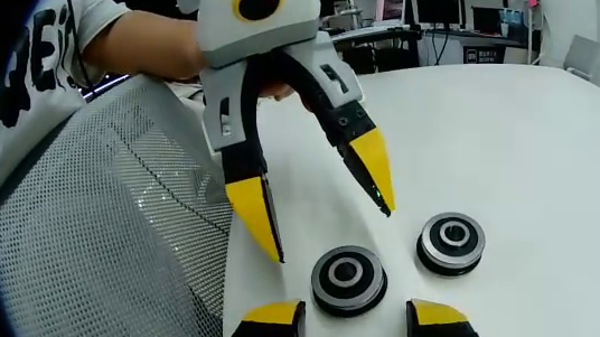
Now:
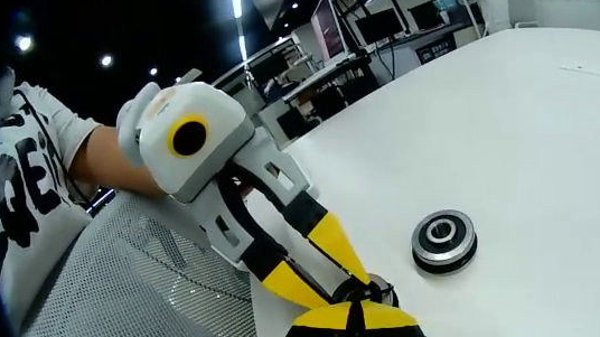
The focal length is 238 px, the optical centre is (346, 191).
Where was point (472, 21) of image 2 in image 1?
[528, 45]
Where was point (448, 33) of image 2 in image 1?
[501, 45]
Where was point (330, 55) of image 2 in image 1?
[384, 17]
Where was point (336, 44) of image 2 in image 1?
[394, 9]
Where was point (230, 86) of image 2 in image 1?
hidden
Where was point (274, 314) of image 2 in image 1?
[252, 255]
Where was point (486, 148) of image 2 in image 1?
[512, 170]
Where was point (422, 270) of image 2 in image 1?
[421, 264]
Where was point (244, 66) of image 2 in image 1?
out of view
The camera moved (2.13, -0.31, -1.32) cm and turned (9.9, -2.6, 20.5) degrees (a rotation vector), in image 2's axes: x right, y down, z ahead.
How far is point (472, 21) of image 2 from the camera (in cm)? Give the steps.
In image 1: (528, 45)
Lens distortion: too large to triangulate
Depth by eye ≈ 168.1 cm
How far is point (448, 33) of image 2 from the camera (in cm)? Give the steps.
In image 1: (501, 45)
Lens distortion: too large to triangulate
Depth by eye ≈ 163.4 cm
